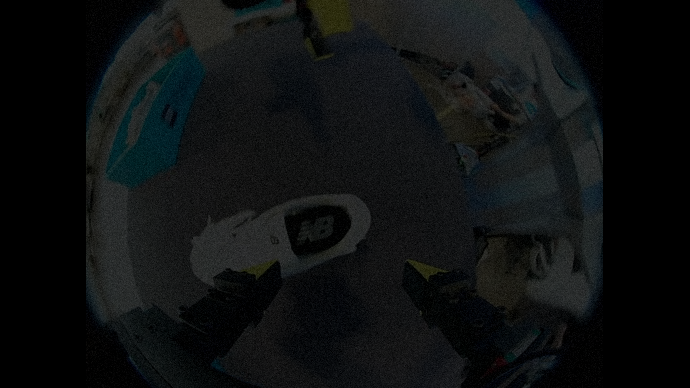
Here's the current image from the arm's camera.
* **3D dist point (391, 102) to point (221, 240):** 41 centimetres
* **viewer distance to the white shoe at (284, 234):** 16 centimetres
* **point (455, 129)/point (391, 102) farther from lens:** Point (455, 129)
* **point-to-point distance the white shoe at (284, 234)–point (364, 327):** 23 centimetres
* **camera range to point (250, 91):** 30 centimetres
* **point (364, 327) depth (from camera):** 24 centimetres
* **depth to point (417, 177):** 30 centimetres
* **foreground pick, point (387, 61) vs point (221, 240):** Point (221, 240)
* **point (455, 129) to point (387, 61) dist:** 142 centimetres
